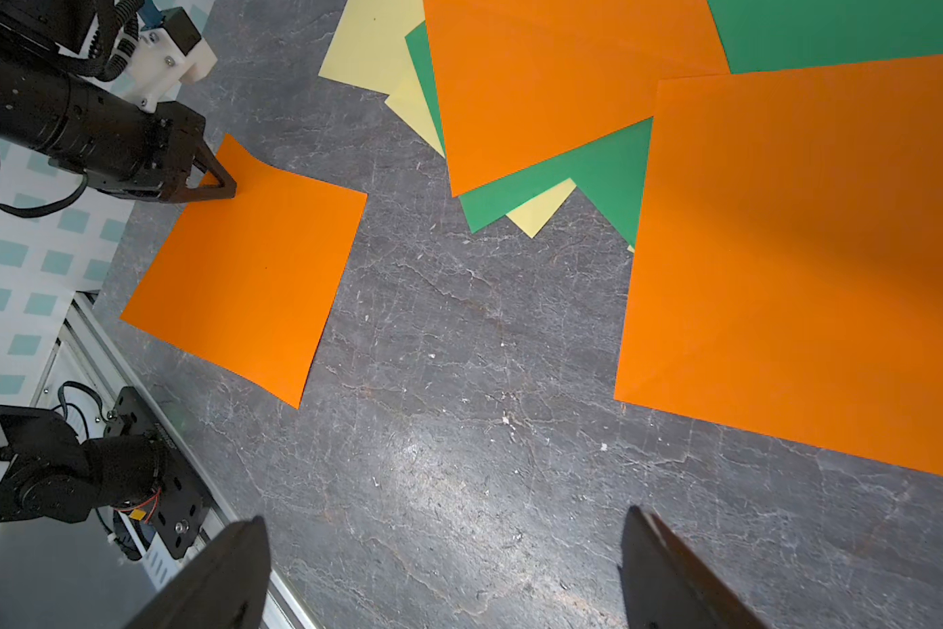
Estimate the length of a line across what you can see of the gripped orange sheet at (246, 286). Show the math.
Physical size ≈ 20.5 cm
Opposite edges: (209, 361), (302, 176)
Apparent size = √((302 − 209)² + (361 − 176)²) = 207 px
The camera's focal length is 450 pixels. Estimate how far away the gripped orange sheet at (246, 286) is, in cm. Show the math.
Distance = focal length × physical size / apparent size = 450 × 20.5 / 207 = 44.6 cm
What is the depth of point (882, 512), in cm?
21.5
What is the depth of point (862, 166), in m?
0.238
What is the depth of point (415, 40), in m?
0.401
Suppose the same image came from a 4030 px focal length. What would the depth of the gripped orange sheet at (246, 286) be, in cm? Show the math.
Distance = focal length × physical size / apparent size = 4030 × 20.5 / 207 = 399.1 cm
